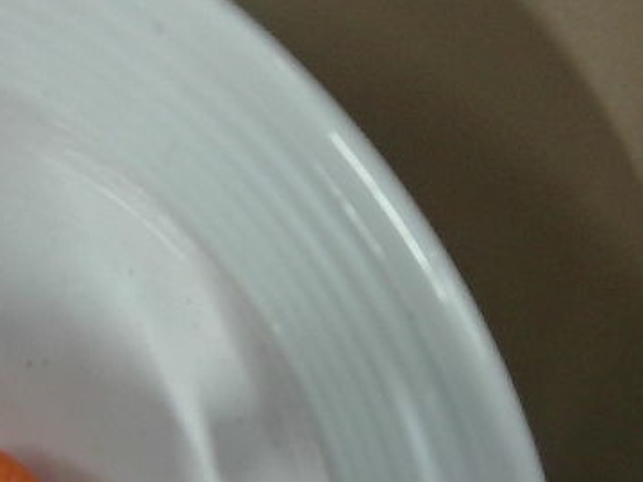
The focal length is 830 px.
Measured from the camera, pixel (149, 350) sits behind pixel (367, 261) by 5 centimeters.
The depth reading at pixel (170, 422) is 16 centimeters.
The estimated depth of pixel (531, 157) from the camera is 12 centimeters.
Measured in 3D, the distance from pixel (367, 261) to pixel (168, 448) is 8 centimeters.
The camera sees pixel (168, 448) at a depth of 16 centimeters.
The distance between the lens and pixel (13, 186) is 15 centimeters.
